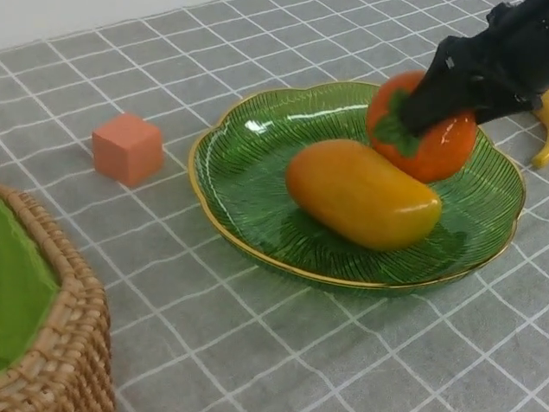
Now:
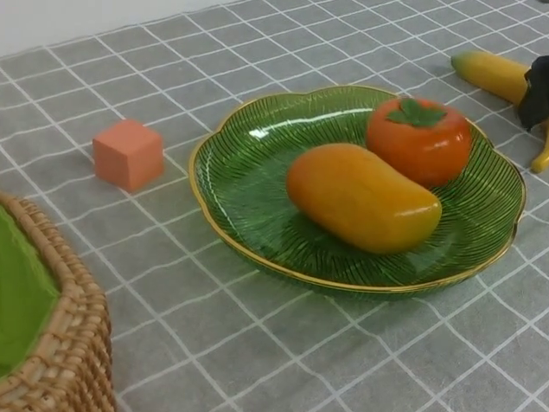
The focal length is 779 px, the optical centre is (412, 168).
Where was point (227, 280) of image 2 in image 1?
[226, 275]
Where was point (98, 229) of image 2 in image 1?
[97, 224]
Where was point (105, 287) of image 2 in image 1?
[104, 282]
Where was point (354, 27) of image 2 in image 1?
[354, 23]
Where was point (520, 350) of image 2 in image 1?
[519, 348]
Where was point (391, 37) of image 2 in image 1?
[391, 34]
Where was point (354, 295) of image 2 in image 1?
[353, 291]
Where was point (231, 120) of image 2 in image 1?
[230, 115]
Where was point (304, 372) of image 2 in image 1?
[303, 368]
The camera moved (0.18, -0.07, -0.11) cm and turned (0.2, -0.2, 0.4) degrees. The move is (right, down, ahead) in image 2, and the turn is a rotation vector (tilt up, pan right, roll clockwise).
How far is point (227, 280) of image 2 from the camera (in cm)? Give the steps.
Same point in image 1: (226, 275)
Lens distortion: small
Corrected for the turn = (226, 275) rotated by (-0.2, 0.2, -0.4) degrees = (230, 279)
Shift in x = 230 - 227 = 3 px, too small to triangulate
Depth by eye: about 55.6 cm
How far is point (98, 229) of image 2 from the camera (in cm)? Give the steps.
Same point in image 1: (97, 224)
Lens distortion: small
Corrected for the turn = (97, 224) rotated by (-0.2, 0.2, -0.4) degrees = (100, 229)
Shift in x = 100 - 98 = 2 px, too small to triangulate
Depth by eye: about 57.9 cm
